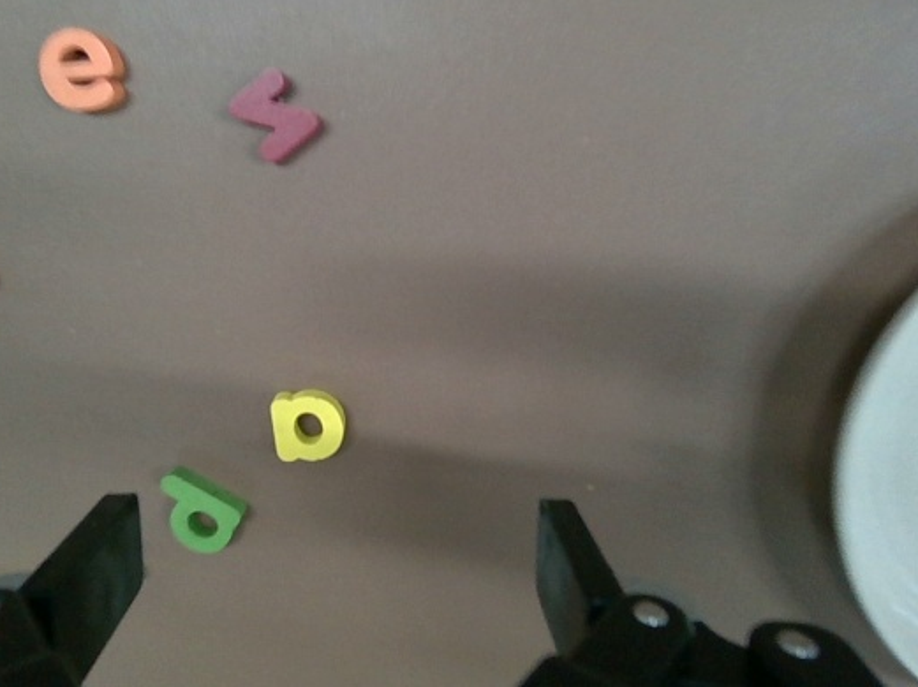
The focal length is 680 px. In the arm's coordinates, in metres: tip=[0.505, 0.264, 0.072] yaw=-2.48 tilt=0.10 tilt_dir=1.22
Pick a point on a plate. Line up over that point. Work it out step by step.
Plate: pixel (892, 457)
Where the gripper would land: (376, 395)
Error right in the image ≈ 0.174 m
Error up in the image ≈ -0.015 m
Image right, in the arm's axes = (cos(yaw), sin(yaw)) = (cos(-2.48), sin(-2.48)) = (-0.789, -0.614)
Image up, in the arm's axes = (-sin(yaw), cos(yaw)) = (0.614, -0.789)
Move = error right * image right + error up * image up = 0.174 * (-0.789, -0.614) + (-0.015) * (0.614, -0.789) = (-0.146, -0.095) m
New position = tip + move = (0.505, 0.264) + (-0.146, -0.095) = (0.359, 0.169) m
Distance to move = sqrt((-0.146)^2 + (-0.095)^2) = 0.174 m
Lined up before the move (within 0.02 m)? 0.174 >= 0.02, so no
